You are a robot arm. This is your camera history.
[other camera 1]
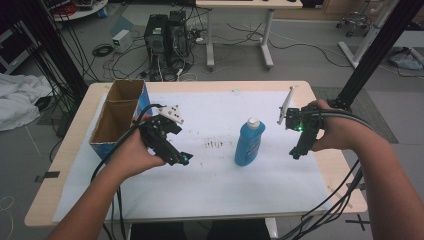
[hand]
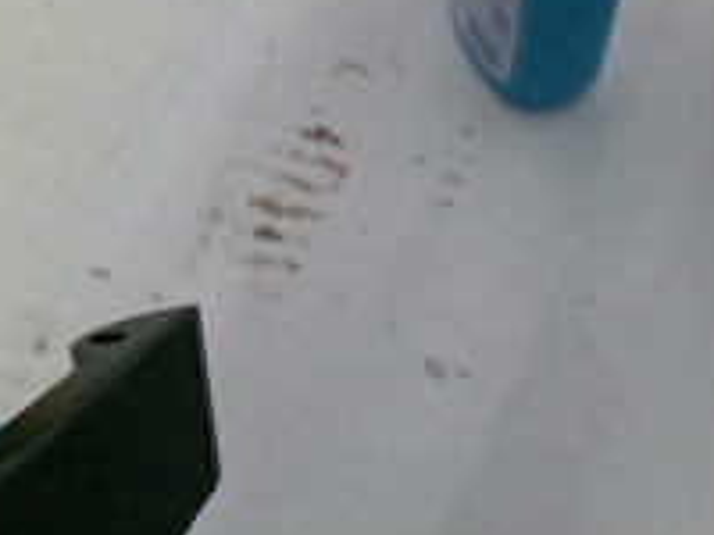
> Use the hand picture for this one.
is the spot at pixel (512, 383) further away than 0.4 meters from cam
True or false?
False
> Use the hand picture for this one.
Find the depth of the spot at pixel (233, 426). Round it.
Approximately 0.27 meters
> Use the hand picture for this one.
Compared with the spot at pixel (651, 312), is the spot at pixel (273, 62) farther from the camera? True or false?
True
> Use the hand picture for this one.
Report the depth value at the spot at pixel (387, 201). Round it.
Approximately 0.30 meters
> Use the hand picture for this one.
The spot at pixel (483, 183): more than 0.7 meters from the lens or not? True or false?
False
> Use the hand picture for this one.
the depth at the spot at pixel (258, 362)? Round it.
Approximately 0.28 meters
